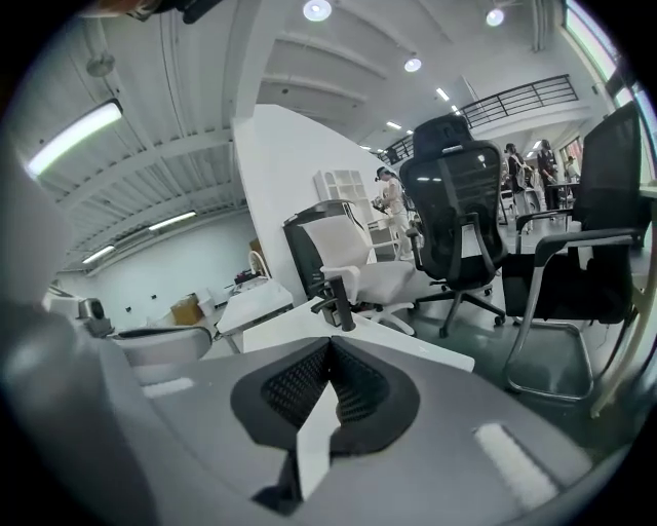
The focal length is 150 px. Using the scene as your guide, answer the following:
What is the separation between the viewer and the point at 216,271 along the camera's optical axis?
3722 millimetres

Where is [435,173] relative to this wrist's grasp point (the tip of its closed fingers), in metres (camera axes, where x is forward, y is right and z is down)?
(0.461, 0.479, -0.446)

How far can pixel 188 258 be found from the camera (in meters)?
3.319

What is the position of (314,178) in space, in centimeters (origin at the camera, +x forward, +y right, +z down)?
(254.4, -29.2, -144.7)

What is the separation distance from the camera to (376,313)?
1025 millimetres

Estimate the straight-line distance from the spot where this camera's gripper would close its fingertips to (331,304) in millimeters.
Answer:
384

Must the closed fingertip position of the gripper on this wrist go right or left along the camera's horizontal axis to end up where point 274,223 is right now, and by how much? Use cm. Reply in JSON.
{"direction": "left", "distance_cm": 55.9}

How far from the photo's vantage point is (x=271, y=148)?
6.784 feet

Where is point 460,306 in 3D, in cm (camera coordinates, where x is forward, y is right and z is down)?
(90.7, 93.7, 33.8)

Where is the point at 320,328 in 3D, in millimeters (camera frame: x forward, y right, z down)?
(514, -36, 238)

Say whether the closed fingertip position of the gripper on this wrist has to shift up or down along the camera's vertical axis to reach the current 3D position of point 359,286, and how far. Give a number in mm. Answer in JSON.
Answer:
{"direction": "down", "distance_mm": 90}

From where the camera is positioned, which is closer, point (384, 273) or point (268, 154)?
point (384, 273)

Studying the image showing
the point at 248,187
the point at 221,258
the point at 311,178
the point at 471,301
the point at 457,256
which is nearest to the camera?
the point at 457,256

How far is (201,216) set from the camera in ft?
10.949

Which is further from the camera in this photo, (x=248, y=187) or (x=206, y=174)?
(x=206, y=174)

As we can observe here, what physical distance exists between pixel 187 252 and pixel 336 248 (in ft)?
14.847

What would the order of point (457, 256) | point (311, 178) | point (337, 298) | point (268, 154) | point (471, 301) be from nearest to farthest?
point (337, 298), point (457, 256), point (471, 301), point (268, 154), point (311, 178)

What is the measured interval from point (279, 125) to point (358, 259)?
2.781 metres

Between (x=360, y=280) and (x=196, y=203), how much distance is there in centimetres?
412.6

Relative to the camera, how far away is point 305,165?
96.04 inches

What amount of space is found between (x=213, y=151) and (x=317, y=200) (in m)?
1.909

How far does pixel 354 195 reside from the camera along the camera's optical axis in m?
2.767

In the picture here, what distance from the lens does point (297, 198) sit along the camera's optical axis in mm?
2358

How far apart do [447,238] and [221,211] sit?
4.806 m

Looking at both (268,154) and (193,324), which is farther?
(193,324)

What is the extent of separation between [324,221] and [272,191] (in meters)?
0.789

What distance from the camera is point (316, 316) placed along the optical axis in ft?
1.961
